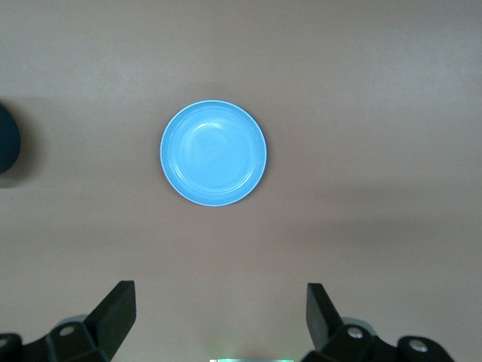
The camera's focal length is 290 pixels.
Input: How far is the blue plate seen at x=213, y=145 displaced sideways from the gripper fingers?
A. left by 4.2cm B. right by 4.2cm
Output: A
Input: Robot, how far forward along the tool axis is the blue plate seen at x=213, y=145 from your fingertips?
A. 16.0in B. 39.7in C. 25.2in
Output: A
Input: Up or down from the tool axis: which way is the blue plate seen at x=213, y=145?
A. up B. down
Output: A
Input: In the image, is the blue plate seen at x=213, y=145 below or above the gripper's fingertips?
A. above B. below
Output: A
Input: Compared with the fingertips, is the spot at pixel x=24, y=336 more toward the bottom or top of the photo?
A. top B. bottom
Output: B
